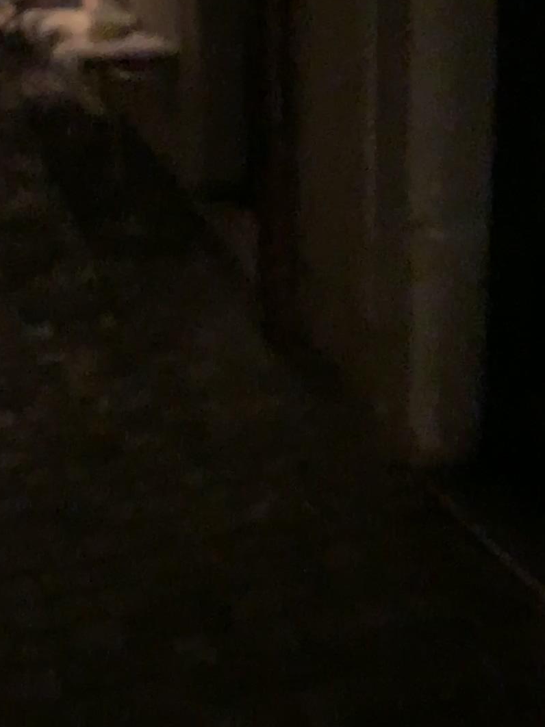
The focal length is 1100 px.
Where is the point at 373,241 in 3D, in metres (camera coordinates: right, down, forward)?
(0.22, -0.27, 2.46)

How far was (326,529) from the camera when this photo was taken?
230 centimetres

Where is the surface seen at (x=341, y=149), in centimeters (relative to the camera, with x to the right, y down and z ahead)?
(17, -53, 275)

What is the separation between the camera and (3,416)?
2772 mm

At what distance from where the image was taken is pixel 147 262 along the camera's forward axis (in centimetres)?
380

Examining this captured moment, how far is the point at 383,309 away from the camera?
251 cm

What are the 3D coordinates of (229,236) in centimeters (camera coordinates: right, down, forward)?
(-15, -45, 391)

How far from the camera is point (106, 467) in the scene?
2545 millimetres

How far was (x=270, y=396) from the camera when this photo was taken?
2877 millimetres

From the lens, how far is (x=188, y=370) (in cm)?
301

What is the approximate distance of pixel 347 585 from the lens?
212 centimetres

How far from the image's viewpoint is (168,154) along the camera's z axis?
189 inches
